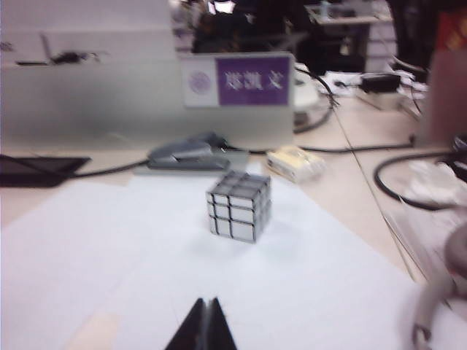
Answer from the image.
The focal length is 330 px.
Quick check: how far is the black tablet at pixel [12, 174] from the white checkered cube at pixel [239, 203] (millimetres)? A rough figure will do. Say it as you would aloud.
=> four hundred sixteen millimetres
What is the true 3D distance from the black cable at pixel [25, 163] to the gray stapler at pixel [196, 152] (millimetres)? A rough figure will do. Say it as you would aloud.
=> three hundred millimetres
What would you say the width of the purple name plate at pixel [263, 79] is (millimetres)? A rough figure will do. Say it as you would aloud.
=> seventy-nine millimetres
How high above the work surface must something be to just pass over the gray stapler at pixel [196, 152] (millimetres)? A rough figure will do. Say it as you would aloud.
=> fifty-four millimetres
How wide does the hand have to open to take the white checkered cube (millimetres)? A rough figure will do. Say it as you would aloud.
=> seventy-seven millimetres
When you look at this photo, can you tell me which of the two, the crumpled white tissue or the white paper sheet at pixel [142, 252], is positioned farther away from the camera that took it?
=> the crumpled white tissue
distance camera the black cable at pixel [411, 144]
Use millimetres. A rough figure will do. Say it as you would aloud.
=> five hundred eighty-nine millimetres
